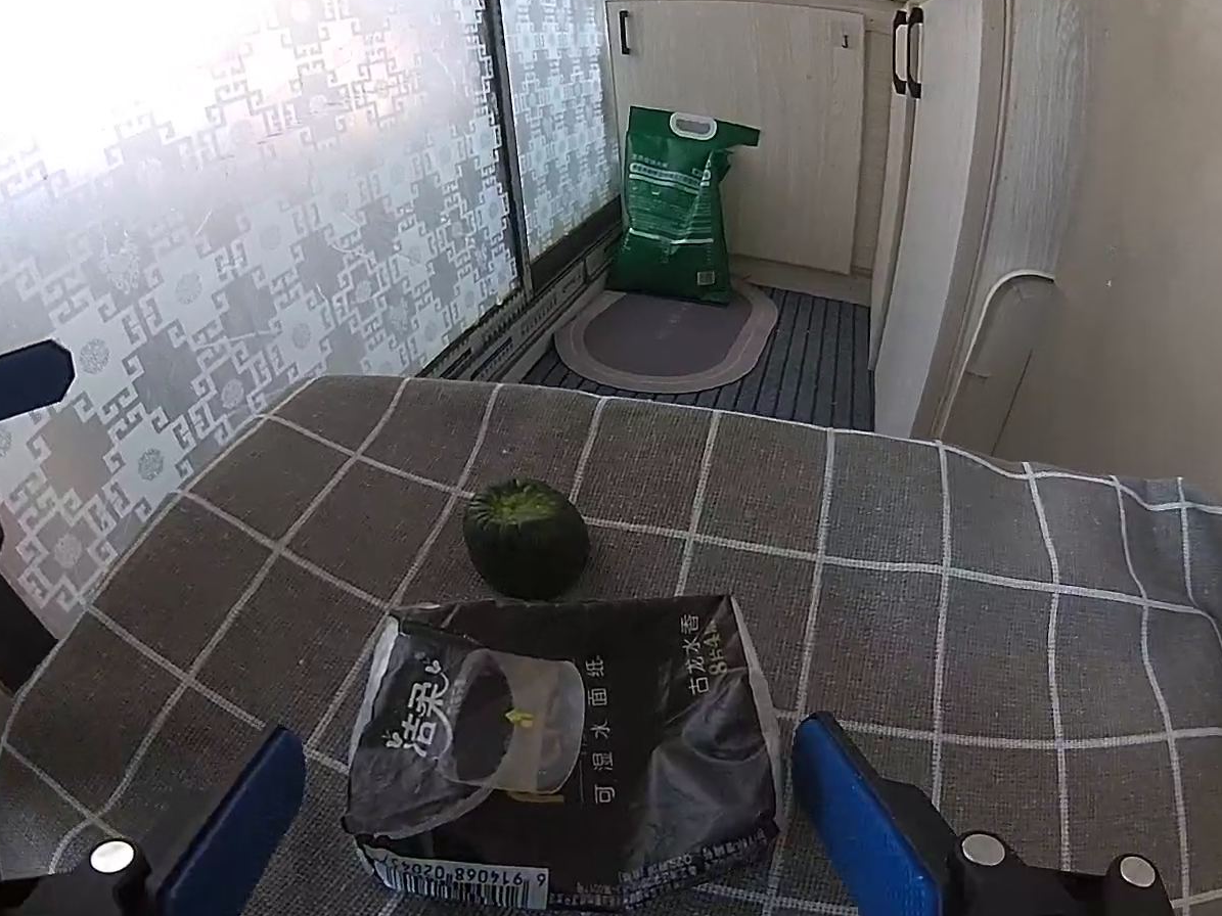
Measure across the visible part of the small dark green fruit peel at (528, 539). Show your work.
Real size: about 2.7 cm
Opposite edges: (470, 559), (584, 521)
Size in pixels = sqrt((584 - 470)^2 + (559 - 521)^2) = 120 px
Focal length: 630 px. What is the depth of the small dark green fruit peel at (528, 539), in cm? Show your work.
Distance = focal length * real size / size in pixels = 630 * 2.7 / 120 = 14.2 cm
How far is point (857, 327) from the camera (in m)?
1.127
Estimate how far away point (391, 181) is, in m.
0.653
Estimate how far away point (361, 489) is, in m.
0.167
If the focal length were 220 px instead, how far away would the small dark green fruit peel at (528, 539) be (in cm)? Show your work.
Distance = focal length * real size / size in pixels = 220 * 2.7 / 120 = 5.0 cm
